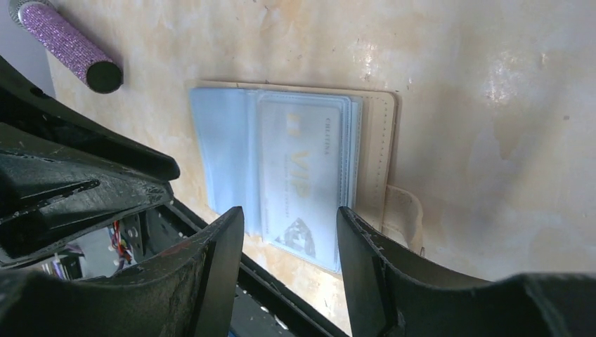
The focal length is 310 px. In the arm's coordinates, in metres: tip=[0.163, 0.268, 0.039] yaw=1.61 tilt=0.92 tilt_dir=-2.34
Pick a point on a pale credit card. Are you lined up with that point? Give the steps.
Pale credit card: pixel (299, 128)
Going straight down, the gripper lands at: (317, 201)
Gap right in the image ≈ -0.014 m
Gap up in the image ≈ 0.038 m
Image right, in the arm's axes = (cos(yaw), sin(yaw)) = (cos(1.61), sin(1.61)) = (-0.039, 0.999)
Image up, in the arm's axes = (-sin(yaw), cos(yaw)) = (-0.999, -0.039)
Move = gap right × image right + gap up × image up = -0.014 × (-0.039, 0.999) + 0.038 × (-0.999, -0.039) = (-0.037, -0.015) m
Goal = tip + move = (0.163, 0.268) + (-0.037, -0.015) = (0.126, 0.253) m
Length of the move = √((-0.037)² + (-0.015)²) = 0.040 m
Lined up (within 0.02 m)? 0.040 ≥ 0.02, so no
